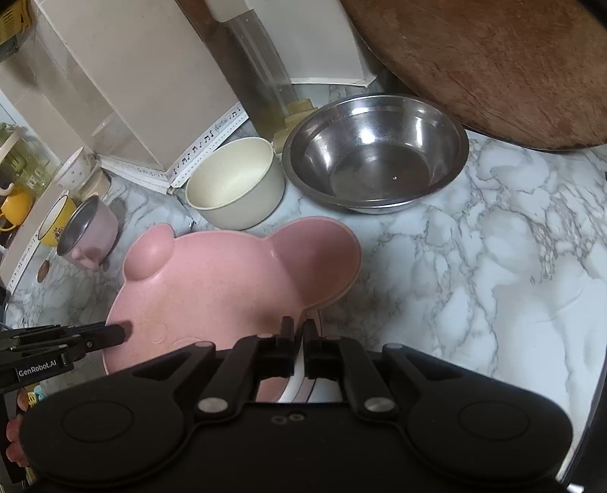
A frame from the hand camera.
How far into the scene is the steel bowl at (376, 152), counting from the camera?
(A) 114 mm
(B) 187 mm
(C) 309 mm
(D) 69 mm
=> C
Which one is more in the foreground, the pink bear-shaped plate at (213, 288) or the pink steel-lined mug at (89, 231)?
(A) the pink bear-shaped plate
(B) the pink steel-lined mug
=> A
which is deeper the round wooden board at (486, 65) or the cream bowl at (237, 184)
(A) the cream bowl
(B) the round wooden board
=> A
